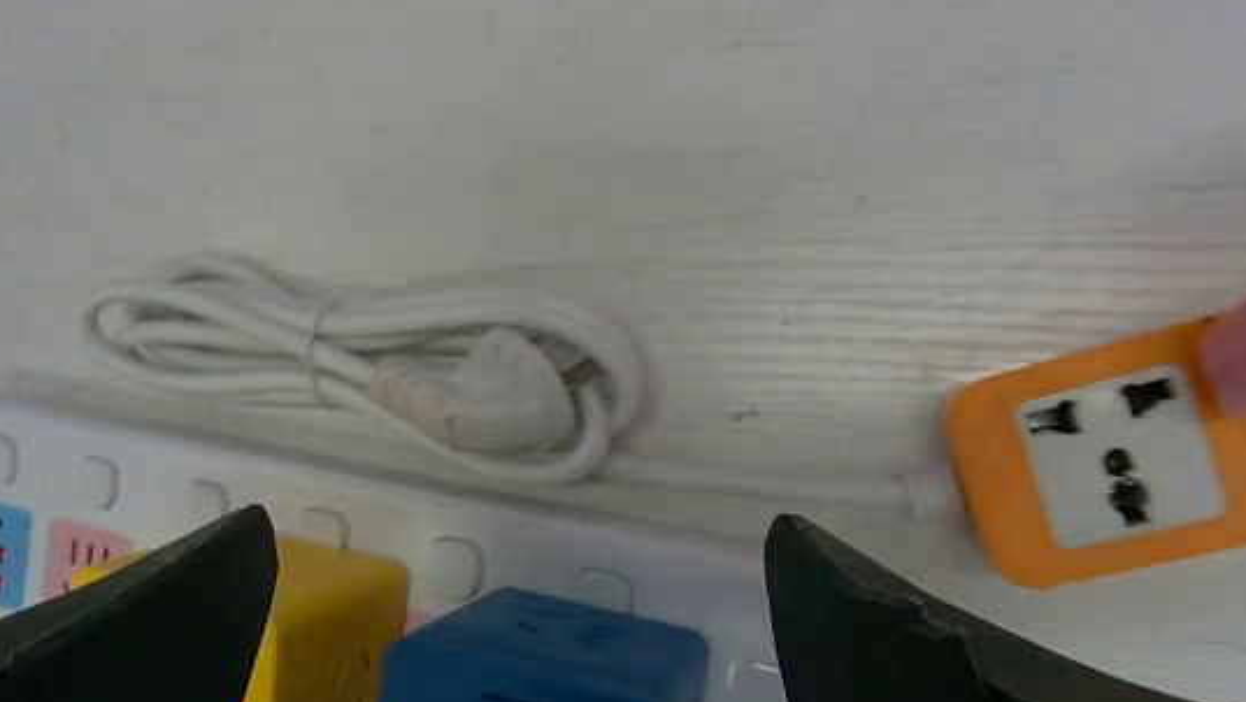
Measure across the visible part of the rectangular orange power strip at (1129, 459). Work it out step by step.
Real span ≈ 4.7 cm
Edges: (1101, 348), (1155, 562)
Apparent span = √((1155 - 1101)² + (562 - 348)²) = 221 px
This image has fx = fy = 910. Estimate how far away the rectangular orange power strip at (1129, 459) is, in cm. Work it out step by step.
Distance from the camera = focal length · real span / apparent span = 910 · 4.7 / 221 = 19.4 cm
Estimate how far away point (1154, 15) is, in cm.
21.8
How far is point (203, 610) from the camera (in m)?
0.120
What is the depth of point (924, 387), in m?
0.236
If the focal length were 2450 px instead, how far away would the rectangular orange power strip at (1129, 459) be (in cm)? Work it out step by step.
Distance from the camera = focal length · real span / apparent span = 2450 · 4.7 / 221 = 52.1 cm
